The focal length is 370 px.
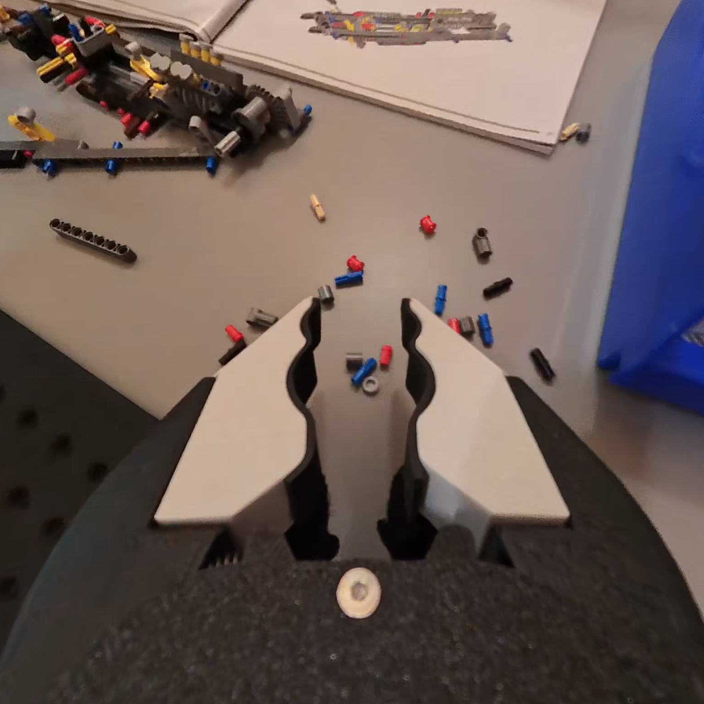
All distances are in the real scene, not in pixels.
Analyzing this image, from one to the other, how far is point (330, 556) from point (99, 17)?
43.3cm

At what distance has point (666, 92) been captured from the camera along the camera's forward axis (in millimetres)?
199

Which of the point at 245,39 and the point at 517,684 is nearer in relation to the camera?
the point at 517,684

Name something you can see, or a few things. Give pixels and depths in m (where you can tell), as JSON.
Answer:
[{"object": "grey worktop", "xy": [402, 167], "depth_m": 0.230}, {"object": "open instruction booklet", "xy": [425, 58], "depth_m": 0.258}, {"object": "long dark beam", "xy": [71, 155], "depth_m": 0.237}, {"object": "short black beam", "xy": [92, 241], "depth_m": 0.214}, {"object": "half-built lego model", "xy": [156, 77]}]

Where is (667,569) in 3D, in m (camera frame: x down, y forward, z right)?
(0.033, 0.055, 0.048)

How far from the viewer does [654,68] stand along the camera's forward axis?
9.43 inches

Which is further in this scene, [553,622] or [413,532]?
[413,532]

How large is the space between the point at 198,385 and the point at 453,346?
0.069 metres

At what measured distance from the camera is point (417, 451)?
7.4cm

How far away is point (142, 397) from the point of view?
19.0 cm

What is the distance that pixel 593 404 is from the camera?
0.574 ft

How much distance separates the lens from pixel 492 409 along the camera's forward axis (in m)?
0.083

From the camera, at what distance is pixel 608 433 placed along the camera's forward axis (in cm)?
17.0

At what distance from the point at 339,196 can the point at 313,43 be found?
14.2 centimetres

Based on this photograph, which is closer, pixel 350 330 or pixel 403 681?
pixel 403 681

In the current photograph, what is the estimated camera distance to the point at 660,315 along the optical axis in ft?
0.422

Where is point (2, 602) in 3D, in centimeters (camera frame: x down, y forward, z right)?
(9.2, 14.5, -12.9)

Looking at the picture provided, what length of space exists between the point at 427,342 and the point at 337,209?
0.481 ft
